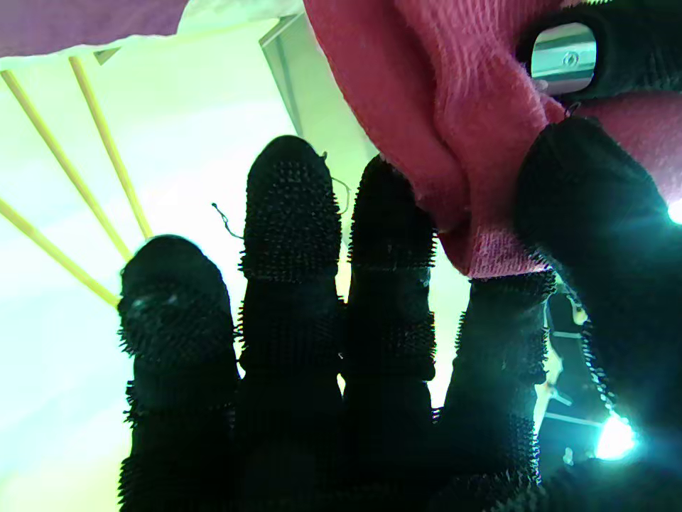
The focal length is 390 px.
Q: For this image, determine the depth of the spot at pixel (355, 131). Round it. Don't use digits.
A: twenty-eight inches
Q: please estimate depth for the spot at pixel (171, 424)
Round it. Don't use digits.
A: three inches
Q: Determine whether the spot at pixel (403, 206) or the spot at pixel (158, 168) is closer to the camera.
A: the spot at pixel (403, 206)
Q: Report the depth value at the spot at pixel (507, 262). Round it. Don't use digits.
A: three inches
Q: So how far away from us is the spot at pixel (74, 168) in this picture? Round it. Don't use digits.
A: nineteen inches
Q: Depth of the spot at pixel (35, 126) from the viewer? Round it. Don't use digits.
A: eighteen inches
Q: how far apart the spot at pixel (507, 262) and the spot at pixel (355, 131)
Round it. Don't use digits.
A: twenty-six inches
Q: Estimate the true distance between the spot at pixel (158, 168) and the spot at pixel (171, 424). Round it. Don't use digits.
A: twenty inches
